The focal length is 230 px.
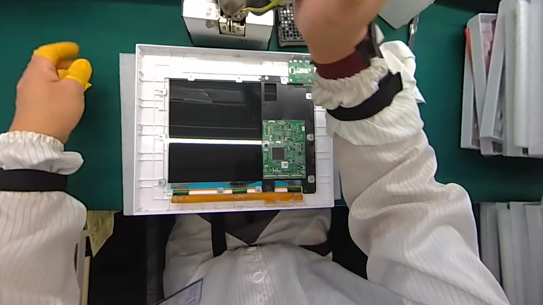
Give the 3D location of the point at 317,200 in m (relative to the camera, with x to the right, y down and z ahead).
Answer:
(0.082, 0.085, 0.409)

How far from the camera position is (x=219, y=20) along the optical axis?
0.317 meters

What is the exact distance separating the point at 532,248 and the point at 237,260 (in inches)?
19.34

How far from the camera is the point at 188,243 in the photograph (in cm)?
56.1

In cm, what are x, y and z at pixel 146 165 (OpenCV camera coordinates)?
(-19.3, 2.0, 35.9)

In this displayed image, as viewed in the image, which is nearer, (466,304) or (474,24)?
(466,304)

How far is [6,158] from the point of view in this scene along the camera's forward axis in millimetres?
242

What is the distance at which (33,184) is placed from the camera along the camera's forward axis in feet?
0.876

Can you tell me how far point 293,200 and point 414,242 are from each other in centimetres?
17.5

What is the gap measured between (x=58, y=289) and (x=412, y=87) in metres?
0.590

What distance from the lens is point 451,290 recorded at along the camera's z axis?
0.687 feet

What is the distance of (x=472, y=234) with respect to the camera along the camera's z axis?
0.261 metres

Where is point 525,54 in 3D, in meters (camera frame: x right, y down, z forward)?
(0.378, -0.146, 0.345)

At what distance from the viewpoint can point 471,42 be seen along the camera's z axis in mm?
434

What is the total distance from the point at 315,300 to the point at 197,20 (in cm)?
39.5

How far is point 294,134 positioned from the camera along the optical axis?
38.2cm

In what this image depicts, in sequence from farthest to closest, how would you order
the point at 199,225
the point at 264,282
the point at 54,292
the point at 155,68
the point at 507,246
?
the point at 199,225 → the point at 507,246 → the point at 155,68 → the point at 264,282 → the point at 54,292

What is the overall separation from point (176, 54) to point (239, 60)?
0.099 meters

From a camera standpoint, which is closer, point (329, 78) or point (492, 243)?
point (329, 78)

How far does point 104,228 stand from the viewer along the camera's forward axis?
1.416ft

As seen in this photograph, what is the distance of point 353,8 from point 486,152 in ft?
1.494

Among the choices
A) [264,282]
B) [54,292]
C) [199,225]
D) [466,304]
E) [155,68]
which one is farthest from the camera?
[199,225]
